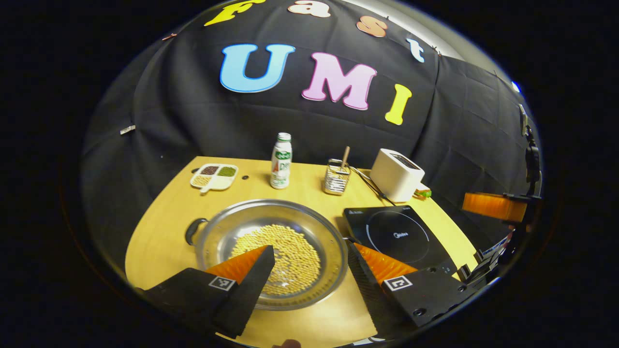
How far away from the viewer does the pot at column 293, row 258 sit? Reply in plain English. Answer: I'd say 285 mm.
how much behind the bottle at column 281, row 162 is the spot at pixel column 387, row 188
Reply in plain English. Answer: It's 91 mm deeper.
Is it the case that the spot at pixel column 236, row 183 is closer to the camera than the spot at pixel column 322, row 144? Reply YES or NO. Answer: YES
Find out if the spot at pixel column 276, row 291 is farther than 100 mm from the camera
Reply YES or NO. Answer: YES
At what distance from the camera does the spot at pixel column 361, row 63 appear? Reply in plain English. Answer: Somewhere near 549 mm.
